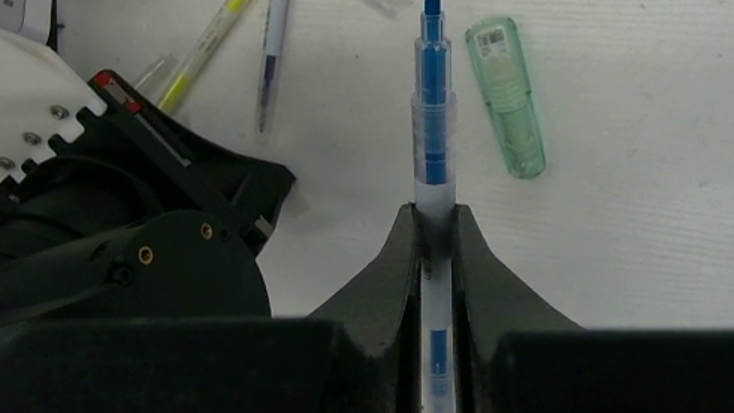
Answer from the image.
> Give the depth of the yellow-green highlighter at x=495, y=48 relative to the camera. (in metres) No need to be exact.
0.30 m
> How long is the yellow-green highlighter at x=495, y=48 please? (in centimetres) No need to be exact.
8 cm
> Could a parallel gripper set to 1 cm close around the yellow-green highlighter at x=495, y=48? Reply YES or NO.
NO
